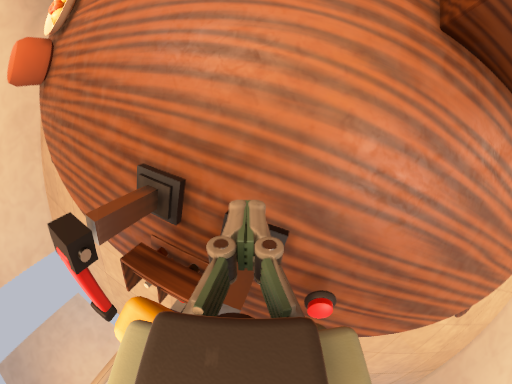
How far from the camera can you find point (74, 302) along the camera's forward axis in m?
3.154

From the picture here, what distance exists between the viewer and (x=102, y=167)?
0.484 metres

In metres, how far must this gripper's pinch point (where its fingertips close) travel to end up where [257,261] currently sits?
0.039

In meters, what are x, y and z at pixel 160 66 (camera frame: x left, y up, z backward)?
(0.209, 0.274, -0.348)

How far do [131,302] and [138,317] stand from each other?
0.41 inches

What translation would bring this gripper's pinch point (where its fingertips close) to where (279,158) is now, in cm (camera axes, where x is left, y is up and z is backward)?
(-4.8, 8.2, -21.9)

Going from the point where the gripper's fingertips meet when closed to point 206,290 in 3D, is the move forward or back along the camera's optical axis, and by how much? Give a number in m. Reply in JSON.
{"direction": "back", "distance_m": 0.061}

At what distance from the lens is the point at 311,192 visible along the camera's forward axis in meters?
0.358

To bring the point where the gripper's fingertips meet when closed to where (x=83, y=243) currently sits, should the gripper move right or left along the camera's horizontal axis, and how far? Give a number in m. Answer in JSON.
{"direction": "left", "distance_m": 0.242}

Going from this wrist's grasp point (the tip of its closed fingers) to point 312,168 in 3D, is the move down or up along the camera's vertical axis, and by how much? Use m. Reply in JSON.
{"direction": "up", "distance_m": 0.064}

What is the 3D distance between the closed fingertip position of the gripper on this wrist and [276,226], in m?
0.270

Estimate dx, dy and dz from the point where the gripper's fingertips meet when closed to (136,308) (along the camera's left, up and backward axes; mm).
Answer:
(59, -41, 50)

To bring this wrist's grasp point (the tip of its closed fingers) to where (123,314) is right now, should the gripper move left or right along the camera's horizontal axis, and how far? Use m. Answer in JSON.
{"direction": "left", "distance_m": 0.067}

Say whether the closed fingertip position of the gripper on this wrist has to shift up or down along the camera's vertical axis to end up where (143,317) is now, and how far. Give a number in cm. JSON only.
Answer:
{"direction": "down", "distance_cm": 4.5}

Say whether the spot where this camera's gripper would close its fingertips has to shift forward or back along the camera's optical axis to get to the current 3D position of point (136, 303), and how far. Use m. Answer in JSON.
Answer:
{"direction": "back", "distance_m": 0.048}

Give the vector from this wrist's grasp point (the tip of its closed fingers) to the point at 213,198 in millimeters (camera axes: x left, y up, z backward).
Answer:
(82, 9, -278)

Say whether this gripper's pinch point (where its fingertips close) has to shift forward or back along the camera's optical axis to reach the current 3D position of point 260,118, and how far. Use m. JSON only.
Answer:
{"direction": "forward", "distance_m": 0.205}

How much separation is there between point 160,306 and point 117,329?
0.031 metres

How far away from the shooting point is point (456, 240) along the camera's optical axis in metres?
0.297
